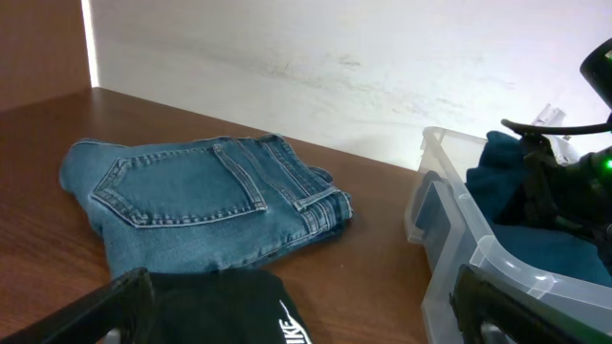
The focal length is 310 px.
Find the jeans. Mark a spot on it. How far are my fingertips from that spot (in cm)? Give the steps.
Where the fingertips would meet: at (304, 282), depth ≈ 9.5 cm
Jeans: at (203, 205), depth ≈ 31.0 cm
Forward = object depth - fingertip depth = 31.0 - 9.5 = 21.5 cm
Right of the fingertips ≈ -10.3 cm
Down from the fingertips ≈ -0.1 cm
Straight-line distance = √(forward² + right² + down²) = √(21.5² + (-10.3)² + (-0.1)²) = 23.8 cm
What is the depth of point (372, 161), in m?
0.621
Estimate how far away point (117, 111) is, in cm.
58.9
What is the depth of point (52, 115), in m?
0.525
